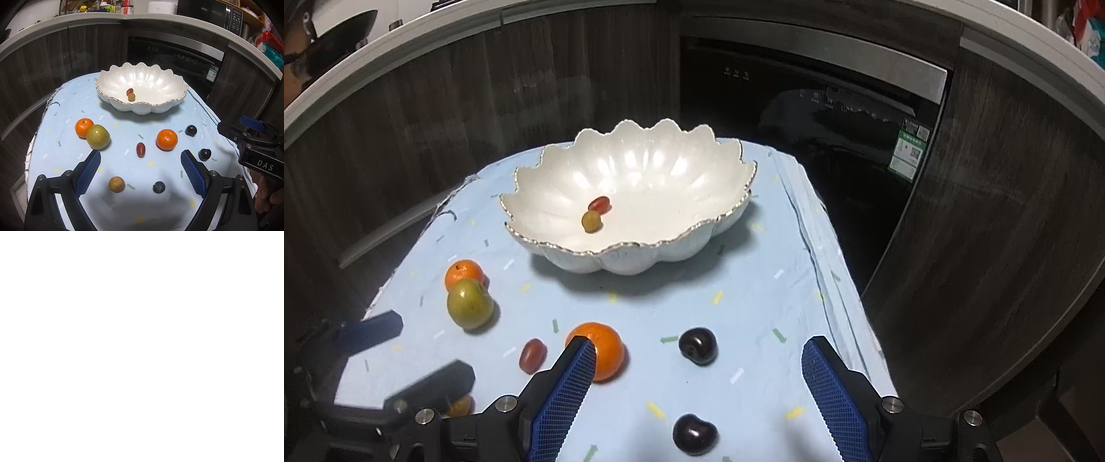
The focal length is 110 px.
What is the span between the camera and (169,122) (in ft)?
0.921

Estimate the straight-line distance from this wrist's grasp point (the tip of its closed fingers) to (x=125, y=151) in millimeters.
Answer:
90

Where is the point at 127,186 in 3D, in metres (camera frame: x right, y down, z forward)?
(-0.021, 0.112, 0.164)

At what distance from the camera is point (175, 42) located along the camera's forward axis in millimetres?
434

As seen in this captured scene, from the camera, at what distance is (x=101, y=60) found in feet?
1.915

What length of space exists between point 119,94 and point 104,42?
1.479 ft

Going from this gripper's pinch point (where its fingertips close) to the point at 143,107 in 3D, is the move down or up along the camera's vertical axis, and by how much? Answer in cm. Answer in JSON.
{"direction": "up", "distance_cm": 6.4}

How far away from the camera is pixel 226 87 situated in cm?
39.4

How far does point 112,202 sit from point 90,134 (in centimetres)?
12.7

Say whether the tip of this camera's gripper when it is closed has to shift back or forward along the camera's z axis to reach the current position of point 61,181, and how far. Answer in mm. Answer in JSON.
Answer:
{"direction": "back", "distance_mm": 74}

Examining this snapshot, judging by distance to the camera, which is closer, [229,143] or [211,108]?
[229,143]

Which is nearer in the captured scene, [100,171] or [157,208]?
[157,208]

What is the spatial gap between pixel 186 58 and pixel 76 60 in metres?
0.580

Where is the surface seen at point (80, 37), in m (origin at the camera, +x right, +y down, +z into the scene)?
(-0.305, -0.435, 0.374)

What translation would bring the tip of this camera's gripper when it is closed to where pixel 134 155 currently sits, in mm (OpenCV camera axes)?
(-10, 31, 79)

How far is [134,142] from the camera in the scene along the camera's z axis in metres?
0.230

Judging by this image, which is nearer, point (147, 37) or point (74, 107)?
point (74, 107)

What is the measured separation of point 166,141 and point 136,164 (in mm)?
72

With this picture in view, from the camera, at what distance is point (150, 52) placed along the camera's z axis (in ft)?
1.833

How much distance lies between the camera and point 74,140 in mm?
214

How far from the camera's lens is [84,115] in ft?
0.890

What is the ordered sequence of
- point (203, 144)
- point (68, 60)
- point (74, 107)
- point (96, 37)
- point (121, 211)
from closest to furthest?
point (121, 211) → point (203, 144) → point (74, 107) → point (68, 60) → point (96, 37)

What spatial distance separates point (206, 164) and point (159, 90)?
11.24 inches

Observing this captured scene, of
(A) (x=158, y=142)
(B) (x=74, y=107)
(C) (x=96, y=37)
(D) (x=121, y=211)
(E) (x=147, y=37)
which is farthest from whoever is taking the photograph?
(E) (x=147, y=37)

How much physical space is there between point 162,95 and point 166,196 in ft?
0.985

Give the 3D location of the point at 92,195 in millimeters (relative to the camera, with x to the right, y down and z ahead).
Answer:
(-81, 127, 142)

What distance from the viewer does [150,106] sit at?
22.4 cm
